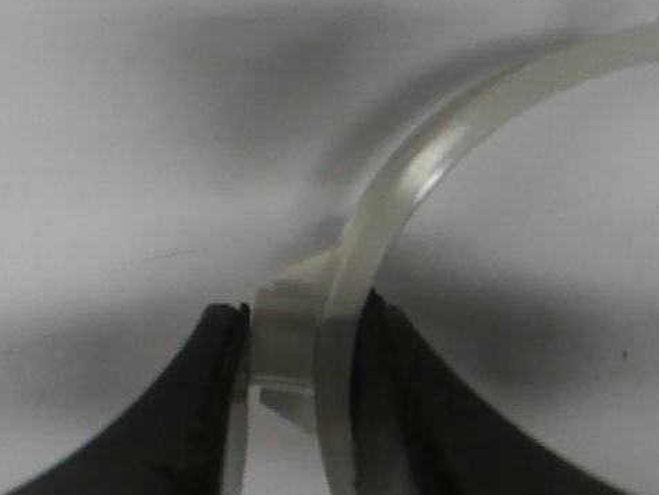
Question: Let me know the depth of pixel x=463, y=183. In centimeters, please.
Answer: Close to 16.6 cm.

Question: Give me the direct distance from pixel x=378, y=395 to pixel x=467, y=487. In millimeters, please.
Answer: Somewhere around 33 mm.

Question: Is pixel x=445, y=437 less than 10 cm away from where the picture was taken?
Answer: yep

